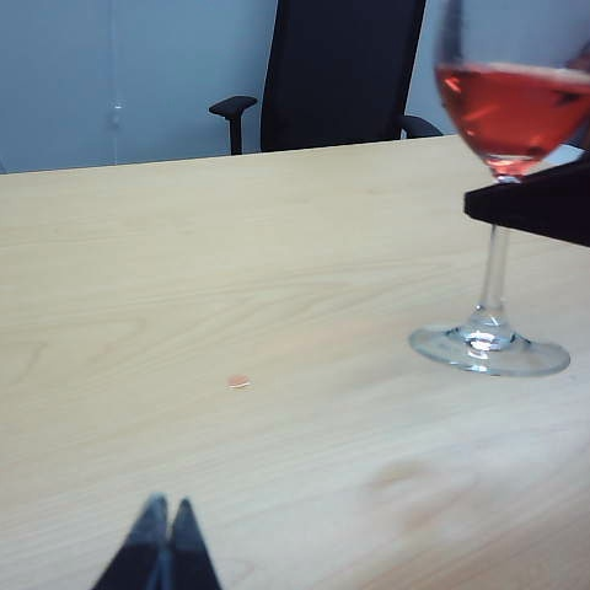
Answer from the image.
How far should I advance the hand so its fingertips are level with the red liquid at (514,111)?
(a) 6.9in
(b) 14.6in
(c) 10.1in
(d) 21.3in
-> a
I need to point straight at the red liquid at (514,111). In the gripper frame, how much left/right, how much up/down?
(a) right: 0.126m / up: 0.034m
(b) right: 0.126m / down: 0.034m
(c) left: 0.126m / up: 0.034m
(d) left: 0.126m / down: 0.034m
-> a
